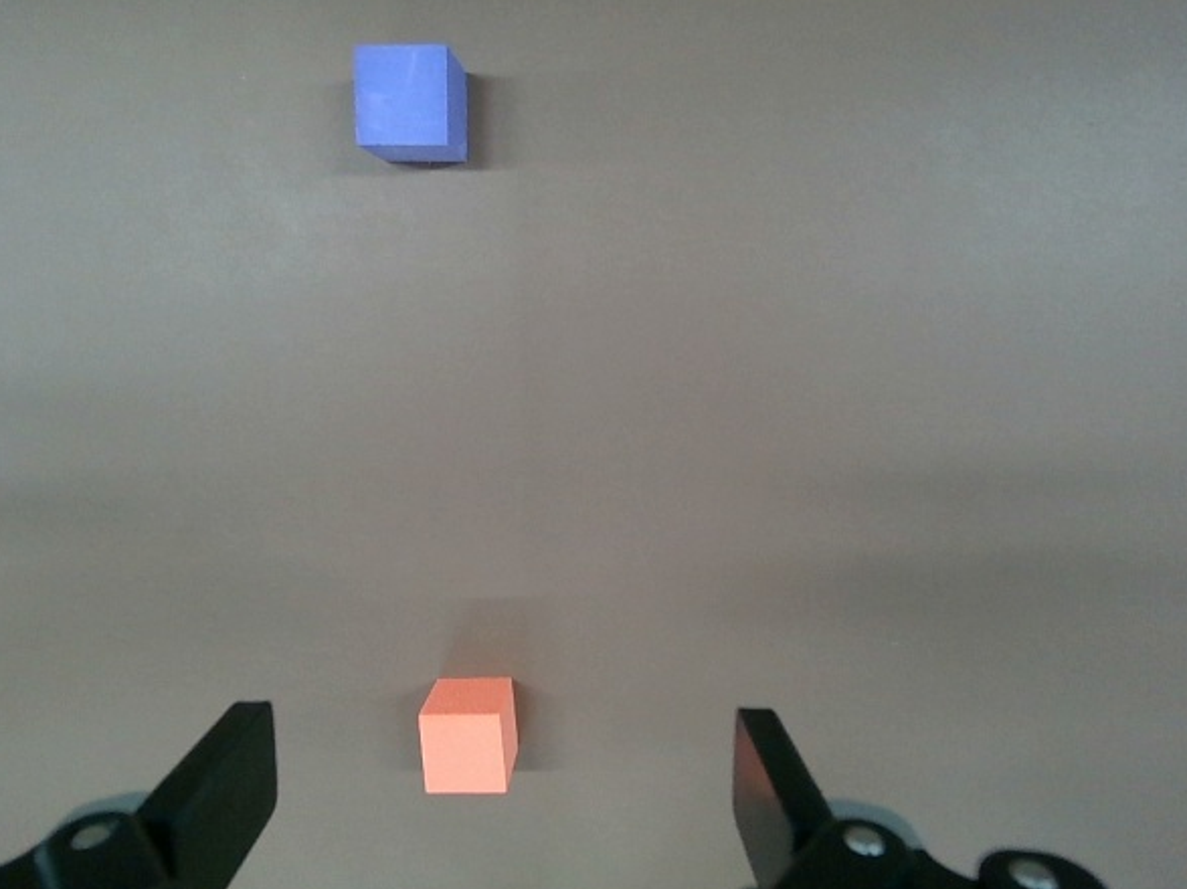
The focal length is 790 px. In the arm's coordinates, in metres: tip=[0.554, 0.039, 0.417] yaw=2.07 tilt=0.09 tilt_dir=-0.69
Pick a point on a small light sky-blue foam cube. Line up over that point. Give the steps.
Small light sky-blue foam cube: pixel (411, 85)
Going straight down, the gripper lands at: (590, 433)
Offset right in the image: about -0.108 m
Offset up in the image: about 0.230 m
Image right, in the arm's axes = (cos(yaw), sin(yaw)) = (cos(2.07), sin(2.07)) = (-0.479, 0.878)
Image up, in the arm's axes = (-sin(yaw), cos(yaw)) = (-0.878, -0.479)
Move = offset right * image right + offset up * image up = -0.108 * (-0.479, 0.878) + 0.230 * (-0.878, -0.479) = (-0.150, -0.205) m
Goal = tip + move = (0.554, 0.039) + (-0.150, -0.205) = (0.404, -0.166) m
Distance to move = sqrt((-0.150)^2 + (-0.205)^2) = 0.254 m
Already lined up (within 0.02 m)? 0.254 >= 0.02, so no
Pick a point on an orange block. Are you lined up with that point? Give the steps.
Orange block: pixel (466, 718)
Going straight down, the gripper lands at: (590, 433)
Offset right in the image: about -0.087 m
Offset up in the image: about -0.200 m
Image right, in the arm's axes = (cos(yaw), sin(yaw)) = (cos(2.07), sin(2.07)) = (-0.479, 0.878)
Image up, in the arm's axes = (-sin(yaw), cos(yaw)) = (-0.878, -0.479)
Move = offset right * image right + offset up * image up = -0.087 * (-0.479, 0.878) + (-0.200) * (-0.878, -0.479) = (0.217, 0.019) m
Goal = tip + move = (0.554, 0.039) + (0.217, 0.019) = (0.771, 0.058) m
Distance to move = sqrt(0.217^2 + 0.019^2) = 0.218 m
Lined up (within 0.02 m)? 0.218 >= 0.02, so no
